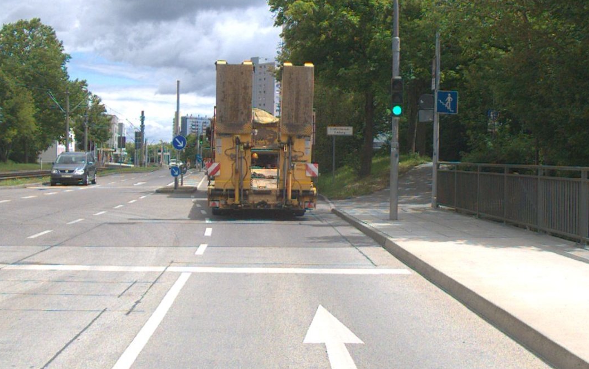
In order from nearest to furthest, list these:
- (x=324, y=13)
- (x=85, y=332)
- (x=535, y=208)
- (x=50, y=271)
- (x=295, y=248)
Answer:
(x=85, y=332) < (x=50, y=271) < (x=295, y=248) < (x=535, y=208) < (x=324, y=13)

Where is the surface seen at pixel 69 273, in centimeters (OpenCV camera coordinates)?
(-292, 111, 1177)

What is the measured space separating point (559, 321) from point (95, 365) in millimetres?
3871

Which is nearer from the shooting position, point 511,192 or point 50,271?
point 50,271

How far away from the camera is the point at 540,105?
20.1 m

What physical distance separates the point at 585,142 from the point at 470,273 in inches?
344

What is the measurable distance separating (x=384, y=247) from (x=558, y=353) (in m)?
8.52

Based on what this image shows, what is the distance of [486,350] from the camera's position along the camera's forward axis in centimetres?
726

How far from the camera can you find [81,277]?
11520 mm

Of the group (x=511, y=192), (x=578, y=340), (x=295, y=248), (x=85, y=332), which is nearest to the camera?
(x=578, y=340)

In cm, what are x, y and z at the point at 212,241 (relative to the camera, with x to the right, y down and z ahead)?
(-146, 96, 1612)

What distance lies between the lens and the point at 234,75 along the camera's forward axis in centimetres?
2009

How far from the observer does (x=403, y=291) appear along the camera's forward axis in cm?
1052

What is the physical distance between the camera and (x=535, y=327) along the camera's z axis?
7.50 metres

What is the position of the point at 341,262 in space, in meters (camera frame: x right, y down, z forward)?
(0.70, 1.10, 13.36)

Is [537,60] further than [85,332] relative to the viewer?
Yes

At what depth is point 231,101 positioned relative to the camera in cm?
2013

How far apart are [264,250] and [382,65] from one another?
20012mm

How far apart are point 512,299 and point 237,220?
12.5 metres

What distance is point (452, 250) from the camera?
13409 millimetres

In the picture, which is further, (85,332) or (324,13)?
(324,13)

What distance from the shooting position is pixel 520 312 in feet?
27.1

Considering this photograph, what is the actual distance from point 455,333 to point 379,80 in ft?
85.4
